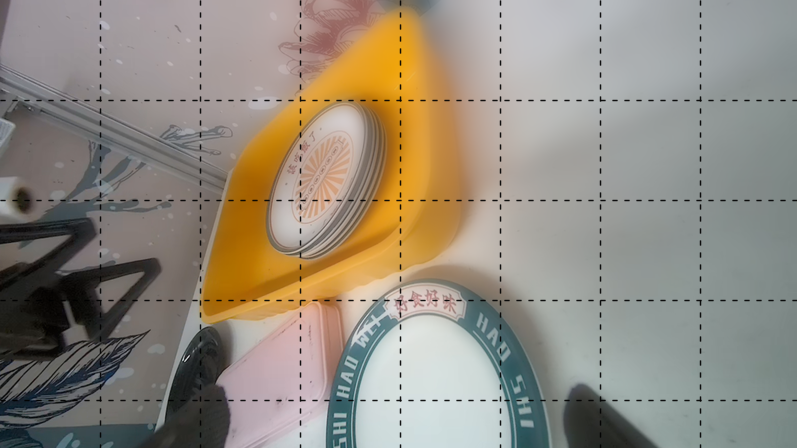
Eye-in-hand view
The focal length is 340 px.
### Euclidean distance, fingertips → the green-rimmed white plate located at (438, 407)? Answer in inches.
Around 6.6 inches.

